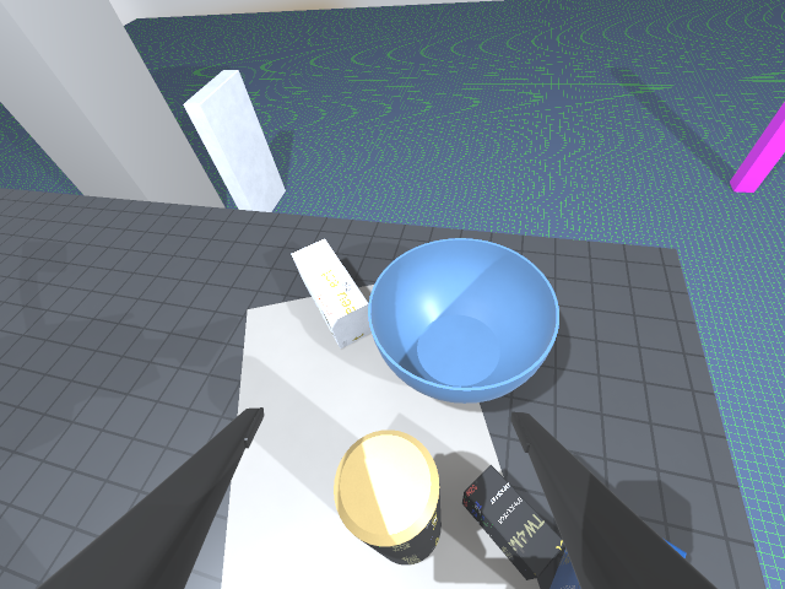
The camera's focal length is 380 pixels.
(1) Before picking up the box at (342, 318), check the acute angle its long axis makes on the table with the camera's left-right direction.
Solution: 61 degrees
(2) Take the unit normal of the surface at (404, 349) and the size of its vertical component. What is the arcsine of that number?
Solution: 43 degrees
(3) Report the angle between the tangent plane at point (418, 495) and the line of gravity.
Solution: 90 degrees
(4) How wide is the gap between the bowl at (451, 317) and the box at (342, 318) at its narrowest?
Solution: 12 mm
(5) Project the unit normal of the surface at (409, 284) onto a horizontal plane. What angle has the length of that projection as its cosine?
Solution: 21 degrees
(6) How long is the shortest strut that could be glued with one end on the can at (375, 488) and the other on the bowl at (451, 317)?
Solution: 54 mm
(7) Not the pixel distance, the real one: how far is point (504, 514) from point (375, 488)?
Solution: 115 mm
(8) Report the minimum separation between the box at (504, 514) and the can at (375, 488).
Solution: 19 mm
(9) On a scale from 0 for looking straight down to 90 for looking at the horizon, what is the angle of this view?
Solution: 39 degrees
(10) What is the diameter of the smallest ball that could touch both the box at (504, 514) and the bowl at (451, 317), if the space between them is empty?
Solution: 44 mm
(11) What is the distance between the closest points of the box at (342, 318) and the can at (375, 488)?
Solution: 142 mm
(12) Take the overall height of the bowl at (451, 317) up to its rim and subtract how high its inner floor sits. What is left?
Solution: 74 mm
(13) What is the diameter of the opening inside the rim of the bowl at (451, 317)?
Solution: 152 mm
